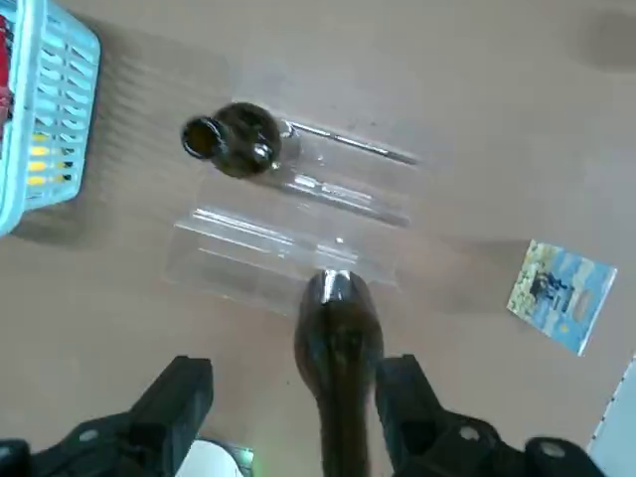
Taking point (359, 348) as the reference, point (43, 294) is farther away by 320 mm.
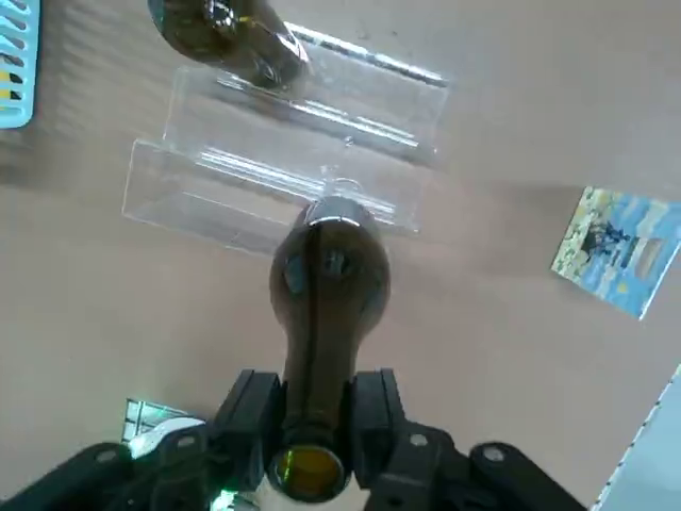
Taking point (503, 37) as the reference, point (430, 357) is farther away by 118 mm.
